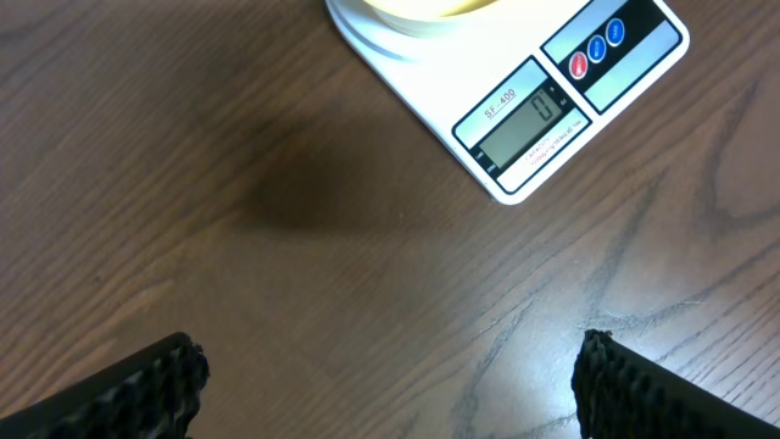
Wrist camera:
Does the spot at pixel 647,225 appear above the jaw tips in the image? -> yes
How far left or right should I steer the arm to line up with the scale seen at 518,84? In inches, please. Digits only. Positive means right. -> +3.0
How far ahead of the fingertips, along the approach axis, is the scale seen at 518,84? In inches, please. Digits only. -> 7.0
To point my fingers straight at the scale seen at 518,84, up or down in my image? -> up
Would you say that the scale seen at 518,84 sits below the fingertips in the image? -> no
